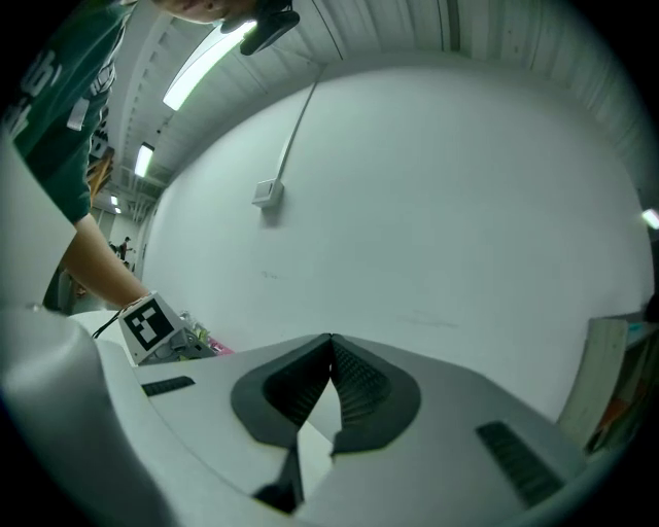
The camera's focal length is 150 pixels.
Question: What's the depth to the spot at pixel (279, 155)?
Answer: The spot at pixel (279, 155) is at a depth of 0.53 metres.

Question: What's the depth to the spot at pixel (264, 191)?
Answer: The spot at pixel (264, 191) is at a depth of 0.44 metres.

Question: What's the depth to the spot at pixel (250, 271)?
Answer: The spot at pixel (250, 271) is at a depth of 0.46 metres.

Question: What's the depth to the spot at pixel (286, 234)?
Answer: The spot at pixel (286, 234) is at a depth of 0.43 metres.

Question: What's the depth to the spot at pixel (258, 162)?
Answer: The spot at pixel (258, 162) is at a depth of 0.58 metres.

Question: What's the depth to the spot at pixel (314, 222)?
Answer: The spot at pixel (314, 222) is at a depth of 0.40 metres.

